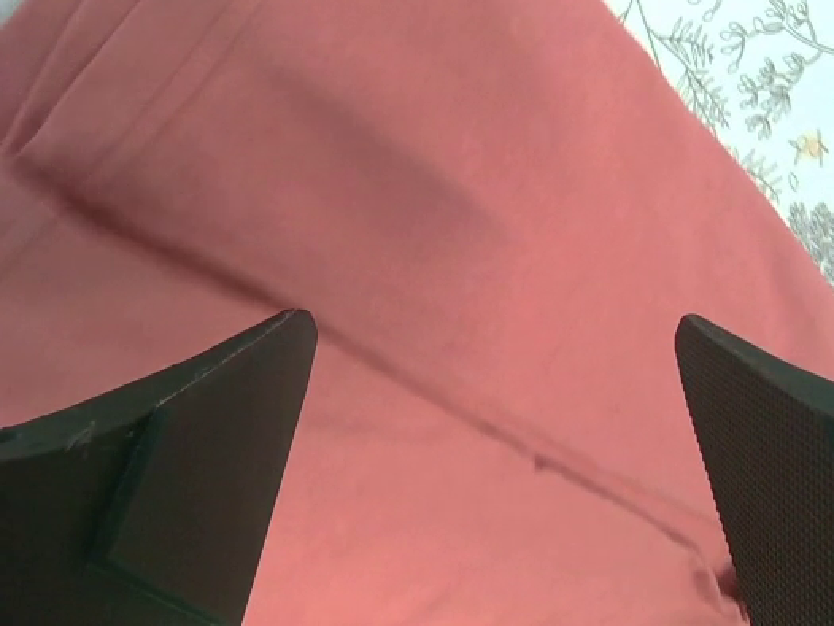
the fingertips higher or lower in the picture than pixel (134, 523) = higher
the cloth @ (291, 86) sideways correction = left 2.2 in
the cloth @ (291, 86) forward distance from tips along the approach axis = 2.5 in
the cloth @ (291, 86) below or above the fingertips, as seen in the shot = above
